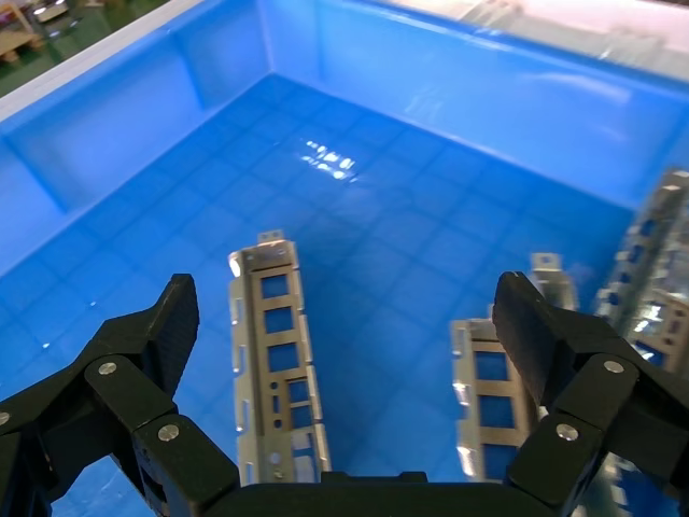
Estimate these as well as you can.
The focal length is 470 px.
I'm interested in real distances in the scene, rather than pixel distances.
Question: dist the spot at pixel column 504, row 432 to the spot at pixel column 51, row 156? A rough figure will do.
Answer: The distance is about 12 in.

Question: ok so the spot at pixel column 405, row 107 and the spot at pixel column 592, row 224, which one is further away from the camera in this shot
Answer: The spot at pixel column 405, row 107, it's more distant.

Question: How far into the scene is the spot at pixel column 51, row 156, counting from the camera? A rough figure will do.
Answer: Maybe 12 in.

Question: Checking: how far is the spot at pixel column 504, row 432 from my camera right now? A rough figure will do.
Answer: I'd say 8 in.

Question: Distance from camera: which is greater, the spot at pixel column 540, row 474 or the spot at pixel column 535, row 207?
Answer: The spot at pixel column 535, row 207 is further.

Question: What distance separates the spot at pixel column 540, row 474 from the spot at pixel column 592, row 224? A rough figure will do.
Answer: Roughly 10 in.

